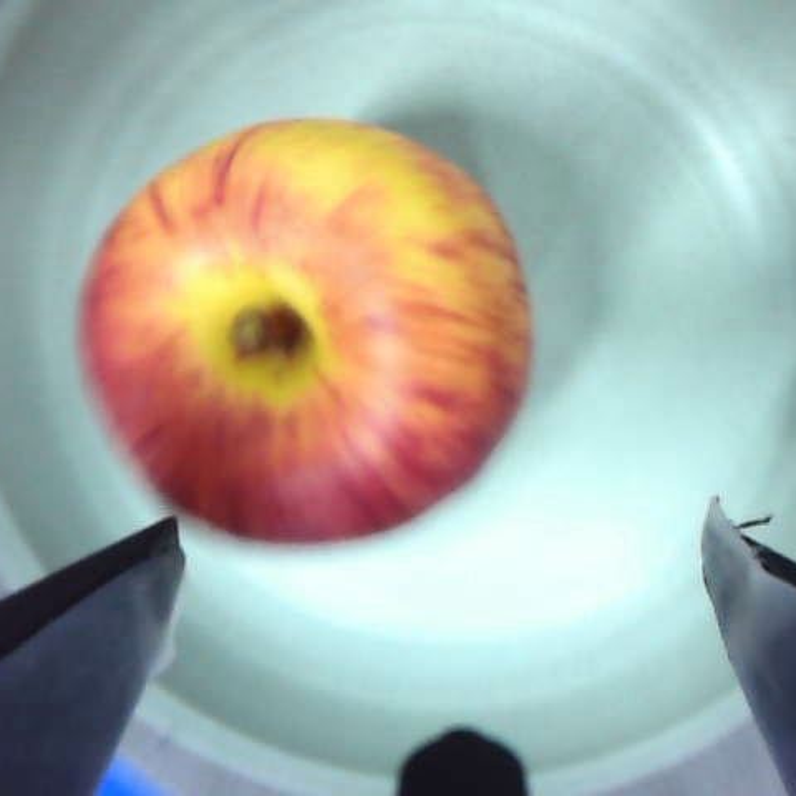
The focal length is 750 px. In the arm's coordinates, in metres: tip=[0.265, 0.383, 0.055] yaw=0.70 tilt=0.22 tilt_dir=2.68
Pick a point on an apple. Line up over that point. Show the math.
Apple: at (307, 305)
Spot straight below the gripper: (464, 480)
Gap right in the image ~ -0.018 m
Gap up in the image ~ 0.042 m
Image right, in the arm's axes = (cos(yaw), sin(yaw)) = (cos(0.70), sin(0.70)) = (0.765, 0.644)
Image up, in the arm's axes = (-sin(yaw), cos(yaw)) = (-0.644, 0.765)
Move = gap right * image right + gap up * image up = -0.018 * (0.765, 0.644) + 0.042 * (-0.644, 0.765) = (-0.041, 0.021) m
Target = tip + move = (0.265, 0.383) + (-0.041, 0.021) = (0.224, 0.404) m
Distance to move = sqrt((-0.041)**2 + 0.021**2) = 0.046 m
Lined up before the move (within 0.02 m)? 0.046 >= 0.02, so no
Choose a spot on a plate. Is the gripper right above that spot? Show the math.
Plate: at (708, 169)
Spot straight below the gripper: (464, 480)
Gap right in the image ~ 0.047 m
Gap up in the image ~ 0.069 m
Image right, in the arm's axes = (cos(yaw), sin(yaw)) = (cos(0.70), sin(0.70)) = (0.765, 0.644)
Image up, in the arm's axes = (-sin(yaw), cos(yaw)) = (-0.644, 0.765)
Move = gap right * image right + gap up * image up = 0.047 * (0.765, 0.644) + 0.069 * (-0.644, 0.765) = (-0.008, 0.083) m
Target = tip + move = (0.265, 0.383) + (-0.008, 0.083) = (0.257, 0.466) m
Distance to move = sqrt((-0.008)**2 + 0.083**2) = 0.083 m
Lined up (within 0.02 m)? 0.083 >= 0.02, so no
